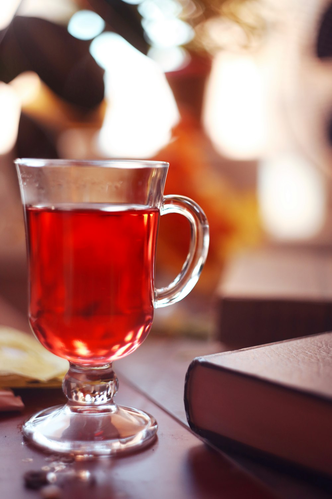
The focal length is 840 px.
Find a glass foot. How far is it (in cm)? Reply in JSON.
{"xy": [91, 429], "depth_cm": 42.0}
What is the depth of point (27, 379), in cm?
47.0
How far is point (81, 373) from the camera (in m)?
0.43
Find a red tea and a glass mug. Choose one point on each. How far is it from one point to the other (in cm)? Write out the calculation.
Red tea: at (92, 279), depth ≈ 42.6 cm
Glass mug: at (98, 289), depth ≈ 42.6 cm
Gap across the image ≈ 0.6 cm
Depth gap = 42.6 − 42.6 = 0.0 cm
Straight-line distance = √(gap across the image² + depth gap²) = √(0.6² + 0.0²) = 0.6 cm
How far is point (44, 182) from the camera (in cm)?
42.9
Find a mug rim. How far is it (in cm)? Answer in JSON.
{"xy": [88, 162], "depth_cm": 41.8}
